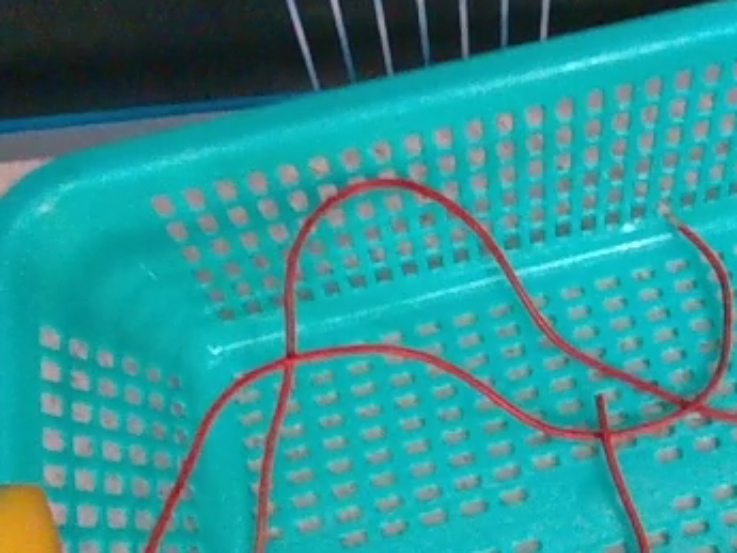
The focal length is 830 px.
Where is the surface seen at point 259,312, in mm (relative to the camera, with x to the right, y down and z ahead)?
(-42, 14, 335)

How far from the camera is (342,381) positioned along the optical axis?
1.094 ft

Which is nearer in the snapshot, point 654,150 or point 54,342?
point 54,342

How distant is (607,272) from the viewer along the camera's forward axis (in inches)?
13.20

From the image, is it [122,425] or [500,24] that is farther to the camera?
[500,24]

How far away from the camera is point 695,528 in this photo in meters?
0.30

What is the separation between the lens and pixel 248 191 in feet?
0.92

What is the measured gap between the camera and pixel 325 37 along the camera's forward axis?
376 mm

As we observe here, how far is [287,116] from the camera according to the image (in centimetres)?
26.4

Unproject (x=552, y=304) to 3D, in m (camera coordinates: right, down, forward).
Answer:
(0.075, 0.011, 0.333)

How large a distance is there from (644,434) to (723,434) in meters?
0.03

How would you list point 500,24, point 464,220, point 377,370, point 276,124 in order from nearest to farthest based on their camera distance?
point 276,124, point 464,220, point 377,370, point 500,24

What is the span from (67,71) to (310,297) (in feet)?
0.55

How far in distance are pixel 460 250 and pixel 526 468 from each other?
87 mm

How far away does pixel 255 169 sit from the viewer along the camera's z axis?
0.891 feet

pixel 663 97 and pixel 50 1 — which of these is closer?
pixel 663 97

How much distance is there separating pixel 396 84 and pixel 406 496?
152 mm

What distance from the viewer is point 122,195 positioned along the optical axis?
0.27 metres

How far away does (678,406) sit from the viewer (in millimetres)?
311

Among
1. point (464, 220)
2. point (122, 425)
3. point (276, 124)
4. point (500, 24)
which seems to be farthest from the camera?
point (500, 24)

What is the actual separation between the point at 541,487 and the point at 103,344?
163 millimetres

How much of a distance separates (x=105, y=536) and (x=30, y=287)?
3.08 inches

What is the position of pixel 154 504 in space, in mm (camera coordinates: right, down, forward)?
(-70, 76, 290)
